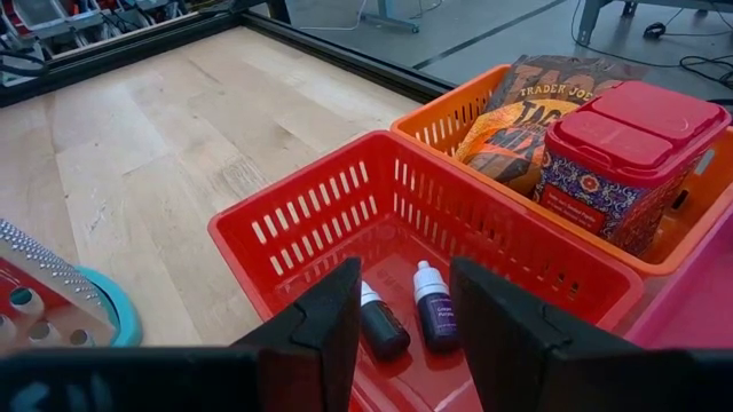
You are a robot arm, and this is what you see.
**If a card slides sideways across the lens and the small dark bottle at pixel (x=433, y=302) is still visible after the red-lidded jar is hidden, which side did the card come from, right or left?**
Right.

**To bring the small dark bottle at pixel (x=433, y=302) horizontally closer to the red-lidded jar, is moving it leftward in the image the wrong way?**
Yes.

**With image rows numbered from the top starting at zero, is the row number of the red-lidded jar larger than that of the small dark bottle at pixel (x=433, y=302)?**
No.

